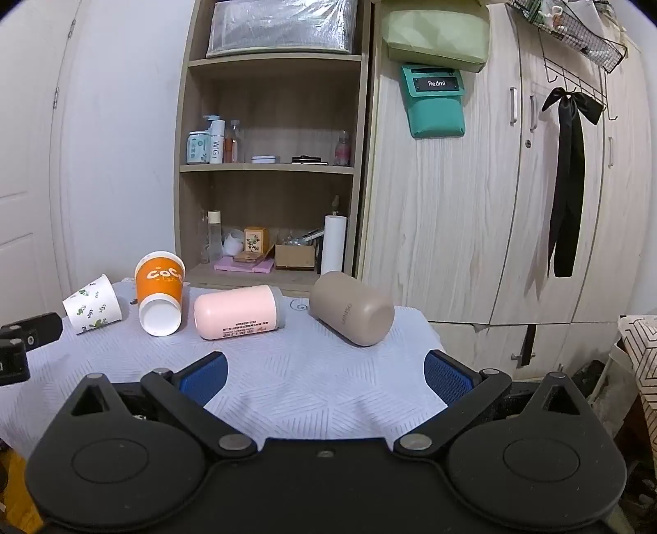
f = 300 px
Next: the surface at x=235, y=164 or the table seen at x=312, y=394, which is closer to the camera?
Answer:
Closer: the table seen at x=312, y=394
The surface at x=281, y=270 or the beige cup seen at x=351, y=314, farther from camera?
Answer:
The surface at x=281, y=270.
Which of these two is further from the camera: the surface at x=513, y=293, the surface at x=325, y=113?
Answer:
Farther: the surface at x=325, y=113
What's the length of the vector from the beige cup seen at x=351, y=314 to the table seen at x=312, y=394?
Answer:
Approximately 11.6 centimetres.
